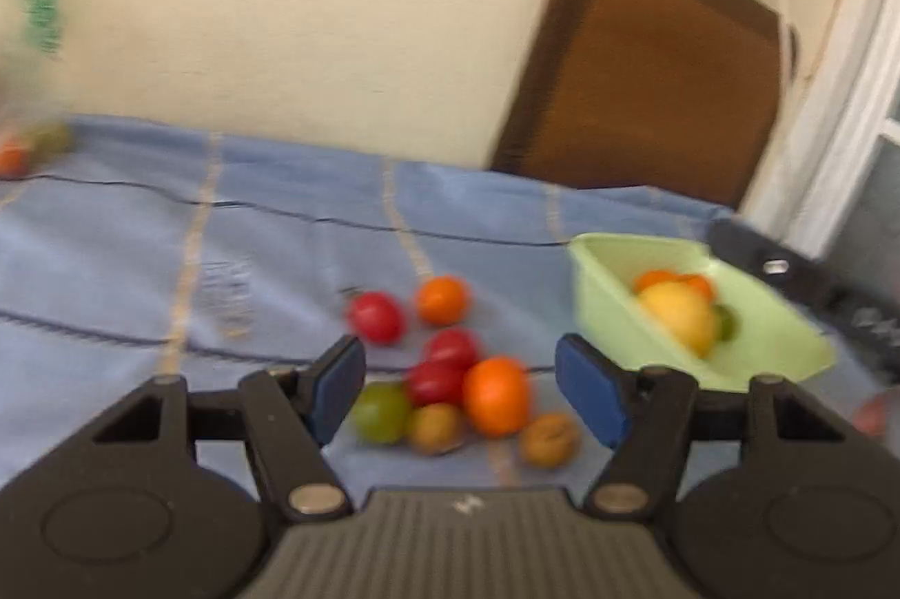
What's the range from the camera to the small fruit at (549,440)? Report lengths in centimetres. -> ~21.9 centimetres.
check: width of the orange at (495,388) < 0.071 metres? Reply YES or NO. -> YES.
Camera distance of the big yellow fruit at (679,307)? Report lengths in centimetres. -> ~29.6 centimetres.
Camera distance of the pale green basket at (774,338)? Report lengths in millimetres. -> ~354 millimetres.
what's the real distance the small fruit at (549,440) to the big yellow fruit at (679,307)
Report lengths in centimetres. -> ~13.0 centimetres.
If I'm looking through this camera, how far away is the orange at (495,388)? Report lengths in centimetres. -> ~22.8 centimetres.
